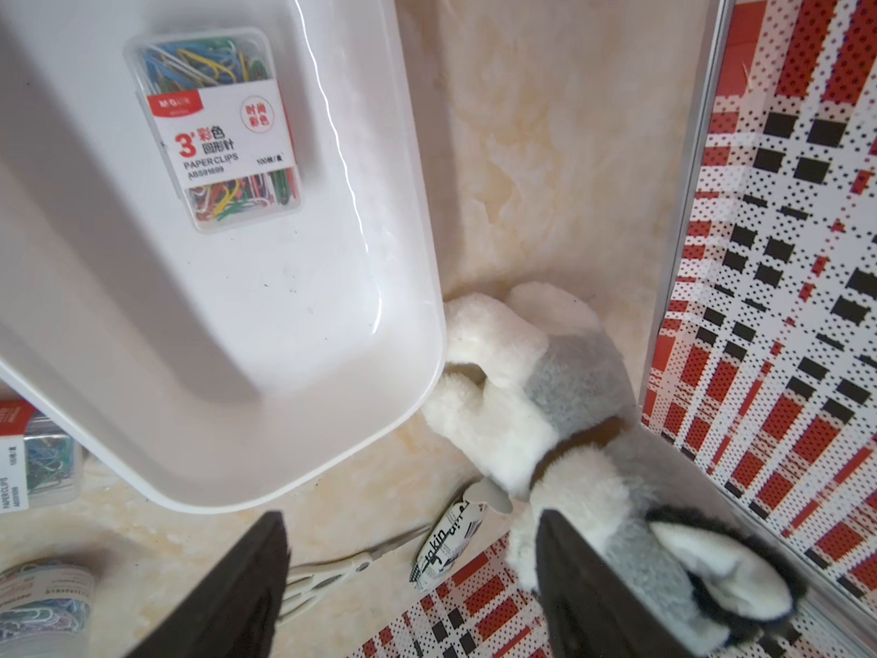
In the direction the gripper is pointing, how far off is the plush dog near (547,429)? approx. 4.8in
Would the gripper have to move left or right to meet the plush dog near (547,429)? right
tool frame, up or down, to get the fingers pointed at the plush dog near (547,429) down
